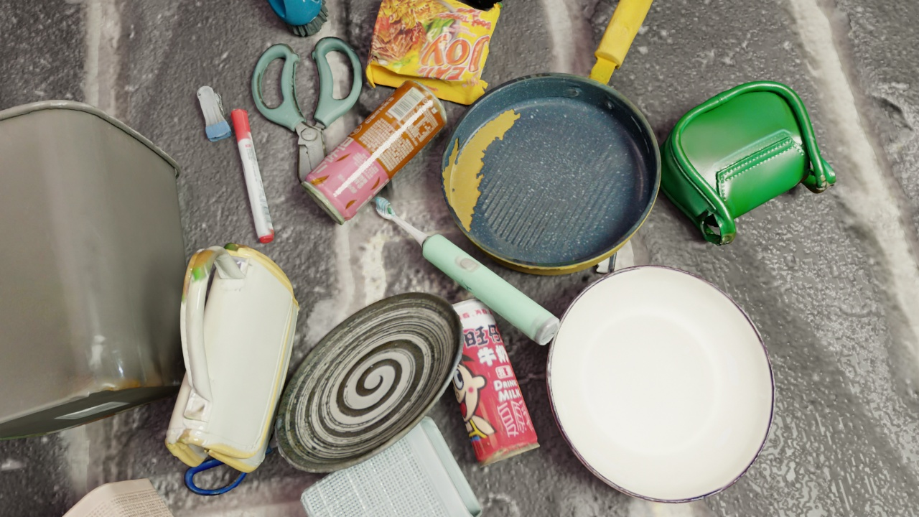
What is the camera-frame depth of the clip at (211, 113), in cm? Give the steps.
Edges: (203, 86), (220, 139)
Physical size across the line of sight ≈ 5.8 cm
Size in the image = √((220 - 203)² + (139 - 86)²) = 56 px
Focal length ≈ 660 px
Depth = focal length · physical size / size in the image = 660 · 5.8 / 56 = 68.4 cm
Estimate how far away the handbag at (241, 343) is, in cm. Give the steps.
Edges: (228, 243), (196, 466)
Physical size across the line of sight ≈ 17.5 cm
Size in the image = √((228 - 196)² + (466 - 243)²) = 225 px
Depth = focal length · physical size / size in the image = 660 · 17.5 / 225 = 51.3 cm
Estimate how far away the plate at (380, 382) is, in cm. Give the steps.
Edges: (448, 302), (288, 463)
Physical size across the line of sight ≈ 18.6 cm
Size in the image = √((448 - 288)² + (463 - 302)²) = 227 px
Depth = focal length · physical size / size in the image = 660 · 18.6 / 227 = 54.1 cm
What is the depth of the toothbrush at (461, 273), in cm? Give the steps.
Edges: (375, 207), (554, 336)
Physical size across the line of sight ≈ 19.3 cm
Size in the image = √((554 - 375)² + (336 - 207)²) = 221 px
Depth = focal length · physical size / size in the image = 660 · 19.3 / 221 = 57.6 cm
